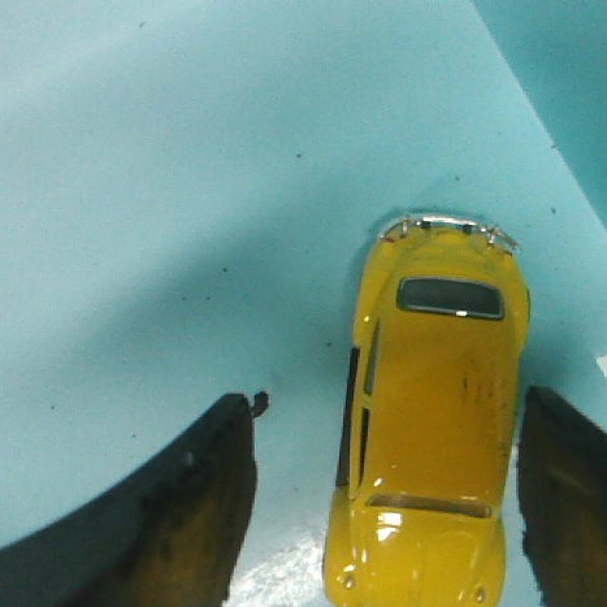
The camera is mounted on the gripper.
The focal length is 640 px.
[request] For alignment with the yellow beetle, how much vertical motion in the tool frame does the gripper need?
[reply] 42 mm down.
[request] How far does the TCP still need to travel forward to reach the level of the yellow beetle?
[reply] About 24 mm.
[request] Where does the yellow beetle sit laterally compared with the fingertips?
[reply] 8 mm right.
